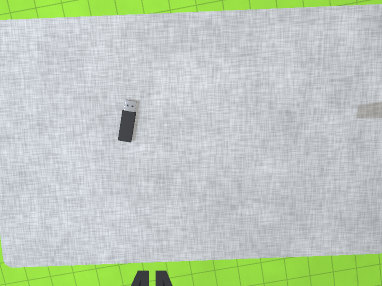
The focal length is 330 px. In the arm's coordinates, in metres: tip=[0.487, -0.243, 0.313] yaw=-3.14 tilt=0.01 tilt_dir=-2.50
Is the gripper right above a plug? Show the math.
Plug: pixel (127, 121)
Going straight down, the gripper lands at: (152, 133)
Offset right in the image ~ -0.028 m
Offset up in the image ~ 0.015 m
Image right, in the arm's axes = (cos(yaw), sin(yaw)) = (cos(-3.14), sin(-3.14)) = (-1.000, -0.002)
Image up, in the arm's axes = (-sin(yaw), cos(yaw)) = (0.002, -1.000)
Move = offset right * image right + offset up * image up = -0.028 * (-1.000, -0.002) + 0.015 * (0.002, -1.000) = (0.028, -0.015) m
Target = tip + move = (0.487, -0.243) + (0.028, -0.015) = (0.515, -0.258) m
Distance to move = sqrt(0.028**2 + (-0.015)**2) = 0.032 m
Lined up (within 0.02 m)? 0.032 >= 0.02, so no
